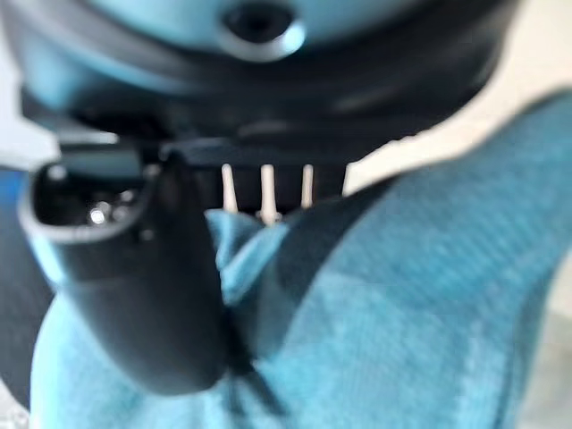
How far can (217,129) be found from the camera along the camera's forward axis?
57mm

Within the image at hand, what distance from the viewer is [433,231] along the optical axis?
74 mm

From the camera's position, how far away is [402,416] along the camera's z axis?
0.08 m

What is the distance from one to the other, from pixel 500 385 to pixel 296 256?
0.211 feet

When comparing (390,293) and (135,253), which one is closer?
(135,253)

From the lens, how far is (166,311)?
0.213 ft

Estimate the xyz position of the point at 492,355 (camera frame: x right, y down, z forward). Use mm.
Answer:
(55, 35, 72)

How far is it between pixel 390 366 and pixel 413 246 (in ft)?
0.12

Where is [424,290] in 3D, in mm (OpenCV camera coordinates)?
(39, 19, 77)

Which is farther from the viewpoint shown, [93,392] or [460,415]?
[93,392]

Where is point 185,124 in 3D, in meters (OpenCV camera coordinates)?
(-0.021, -0.020, 0.056)

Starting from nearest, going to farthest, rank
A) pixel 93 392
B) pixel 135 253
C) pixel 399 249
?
pixel 135 253, pixel 399 249, pixel 93 392

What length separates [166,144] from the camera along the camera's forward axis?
2.37 inches

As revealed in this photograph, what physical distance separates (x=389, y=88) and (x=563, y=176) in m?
0.05

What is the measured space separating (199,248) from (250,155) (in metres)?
0.03

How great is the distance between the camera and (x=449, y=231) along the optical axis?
7.2cm

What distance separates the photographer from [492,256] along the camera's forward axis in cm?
7.0

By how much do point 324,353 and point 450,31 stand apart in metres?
0.08

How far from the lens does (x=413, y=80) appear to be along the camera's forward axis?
5.0cm

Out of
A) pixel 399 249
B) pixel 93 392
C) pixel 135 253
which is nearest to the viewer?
pixel 135 253

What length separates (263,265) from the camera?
0.295ft

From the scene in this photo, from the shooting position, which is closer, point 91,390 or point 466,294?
point 466,294

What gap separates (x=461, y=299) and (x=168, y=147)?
8.5cm
